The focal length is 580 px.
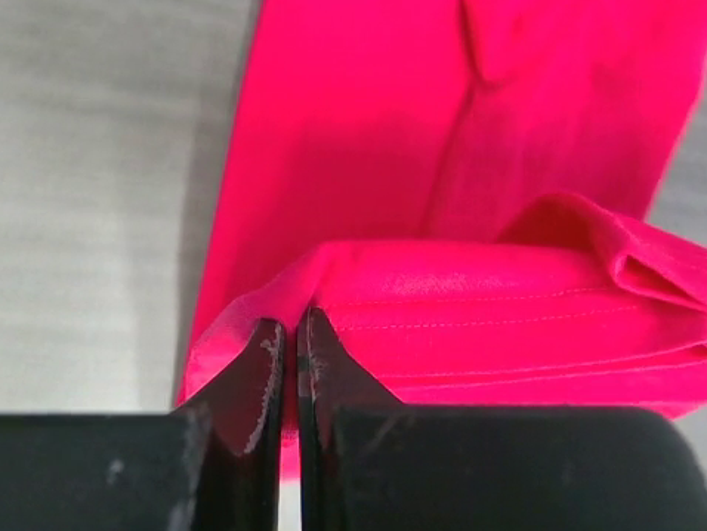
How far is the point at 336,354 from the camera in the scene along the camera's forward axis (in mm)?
108

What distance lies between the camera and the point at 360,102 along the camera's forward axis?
23.0 centimetres

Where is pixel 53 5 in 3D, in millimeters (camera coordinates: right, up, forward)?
(-103, 90, 188)

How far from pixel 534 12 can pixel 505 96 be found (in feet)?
0.113

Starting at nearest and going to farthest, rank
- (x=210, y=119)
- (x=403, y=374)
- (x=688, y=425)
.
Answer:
(x=403, y=374)
(x=210, y=119)
(x=688, y=425)

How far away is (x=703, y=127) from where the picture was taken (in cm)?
29.1

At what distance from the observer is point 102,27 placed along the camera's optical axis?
7.68 inches

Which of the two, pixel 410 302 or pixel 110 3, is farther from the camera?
pixel 110 3

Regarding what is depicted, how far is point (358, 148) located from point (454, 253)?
8.9cm

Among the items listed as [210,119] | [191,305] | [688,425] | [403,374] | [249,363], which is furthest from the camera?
[688,425]

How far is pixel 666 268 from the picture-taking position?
0.170 m

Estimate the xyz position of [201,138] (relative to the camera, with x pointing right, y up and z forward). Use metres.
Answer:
(-0.059, 0.050, 0.221)

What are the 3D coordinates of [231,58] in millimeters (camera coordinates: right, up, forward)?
(-46, 78, 212)

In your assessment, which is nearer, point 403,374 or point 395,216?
point 403,374

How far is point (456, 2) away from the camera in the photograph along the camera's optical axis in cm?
22.7

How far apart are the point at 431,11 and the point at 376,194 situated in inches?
2.97

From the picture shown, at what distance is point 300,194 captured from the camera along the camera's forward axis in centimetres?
23.8

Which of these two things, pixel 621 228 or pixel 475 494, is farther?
pixel 621 228

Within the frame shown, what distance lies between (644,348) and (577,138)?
122 mm

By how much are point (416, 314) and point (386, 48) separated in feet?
0.384

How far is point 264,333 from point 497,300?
77 mm

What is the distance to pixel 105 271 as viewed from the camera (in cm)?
23.0

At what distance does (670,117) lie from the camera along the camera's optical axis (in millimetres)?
276
